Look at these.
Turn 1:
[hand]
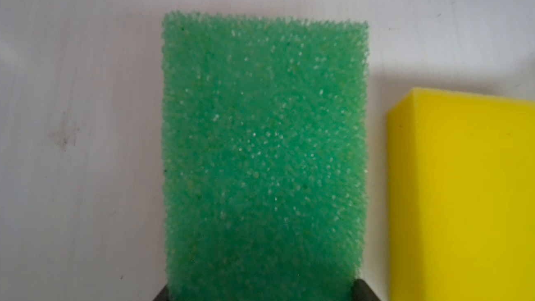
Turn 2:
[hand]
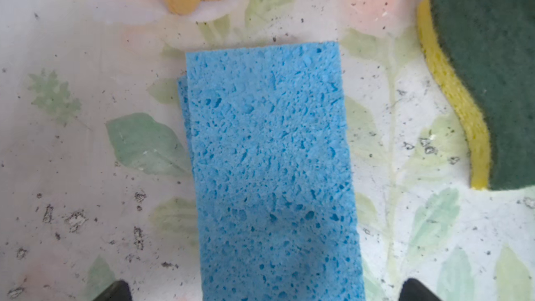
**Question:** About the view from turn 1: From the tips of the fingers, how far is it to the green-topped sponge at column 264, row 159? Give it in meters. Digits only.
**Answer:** 0.046

